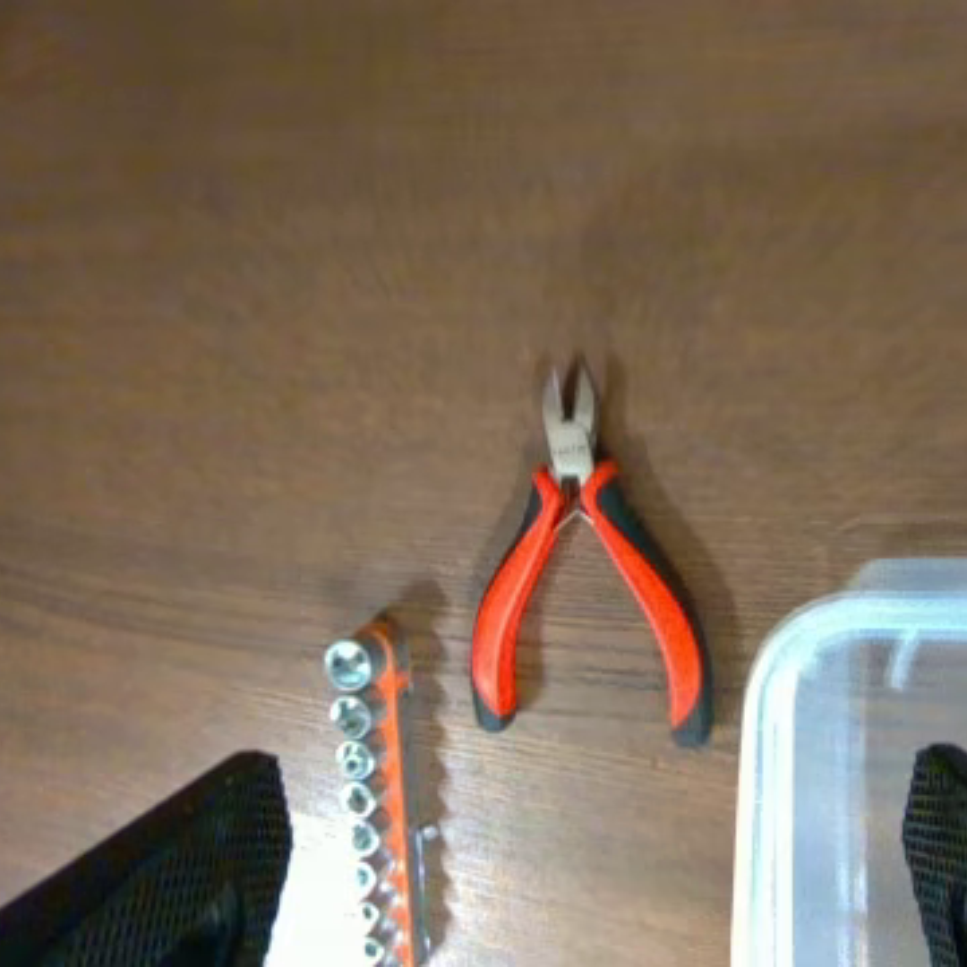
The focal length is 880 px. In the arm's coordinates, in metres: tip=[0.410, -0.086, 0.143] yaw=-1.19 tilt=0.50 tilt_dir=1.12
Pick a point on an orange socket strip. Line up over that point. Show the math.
Orange socket strip: pixel (401, 836)
Where the gripper would land: (794, 562)
Offset right in the picture ~ -0.120 m
Offset up in the picture ~ -0.096 m
Picture right, in the arm's axes = (cos(yaw), sin(yaw)) = (cos(-1.19), sin(-1.19)) = (0.372, -0.928)
Picture up, in the arm's axes = (-sin(yaw), cos(yaw)) = (0.928, 0.372)
Move = offset right * picture right + offset up * picture up = -0.120 * (0.372, -0.928) + (-0.096) * (0.928, 0.372) = (-0.134, 0.076) m
Goal = tip + move = (0.410, -0.086) + (-0.134, 0.076) = (0.276, -0.010) m
Length of the move = sqrt((-0.134)**2 + 0.076**2) = 0.154 m
Lined up before the move (within 0.02 m)? 0.154 >= 0.02, so no
